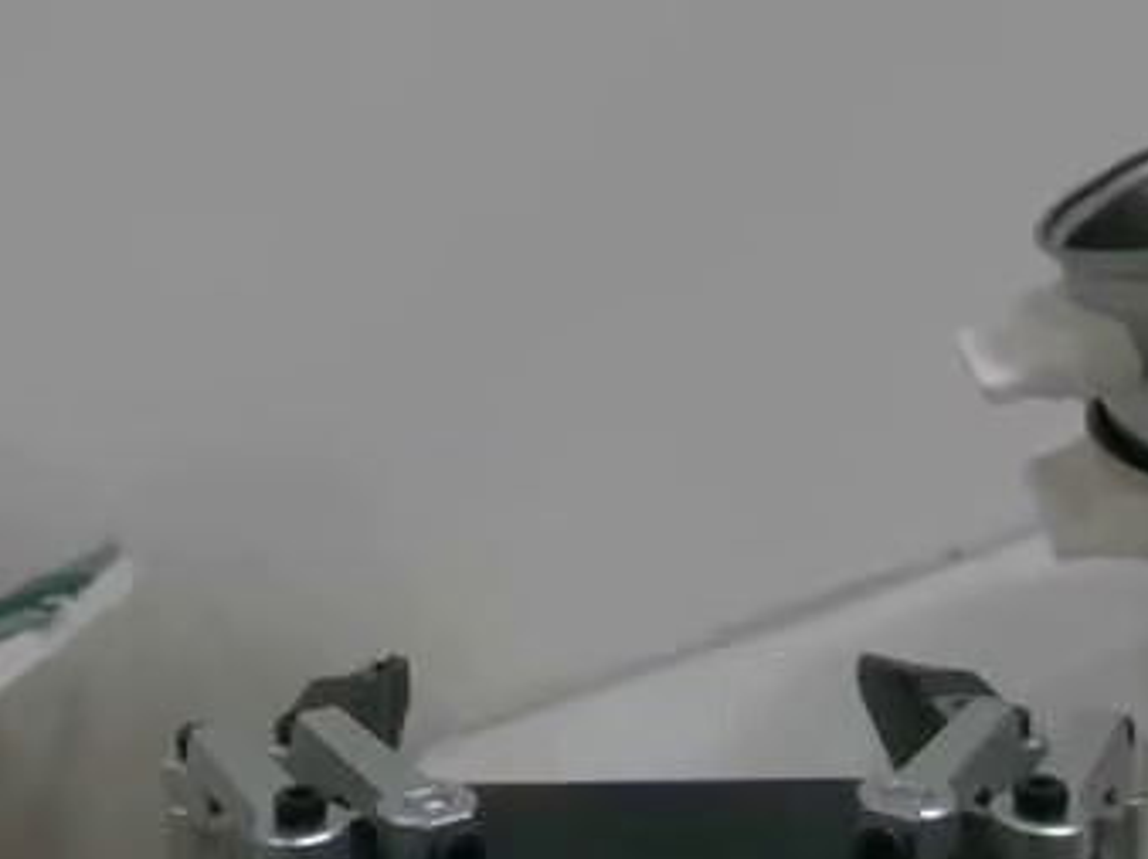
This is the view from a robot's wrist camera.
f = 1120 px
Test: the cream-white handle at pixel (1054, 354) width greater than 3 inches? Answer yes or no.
no

